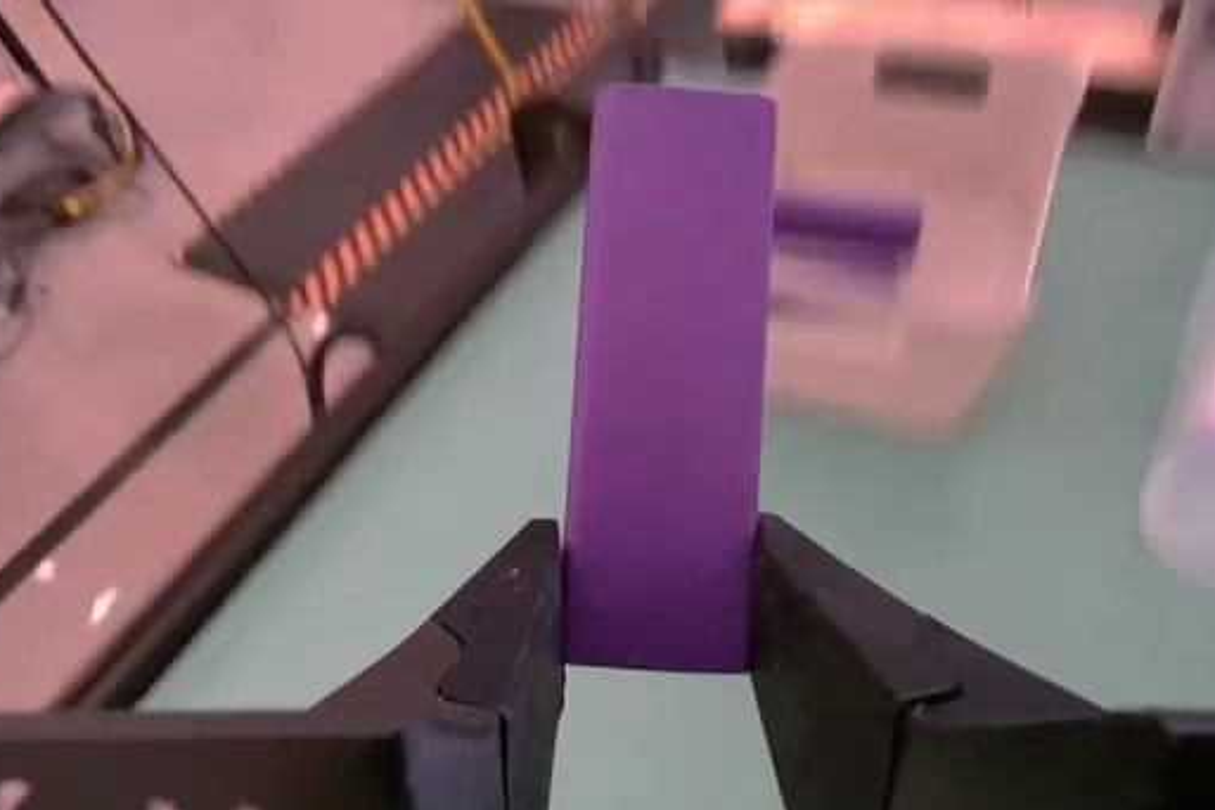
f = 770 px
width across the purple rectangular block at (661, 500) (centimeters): 2.2
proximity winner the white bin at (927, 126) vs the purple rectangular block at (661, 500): purple rectangular block
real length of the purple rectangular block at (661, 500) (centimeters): 6.9
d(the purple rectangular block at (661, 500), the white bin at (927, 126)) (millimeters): 396
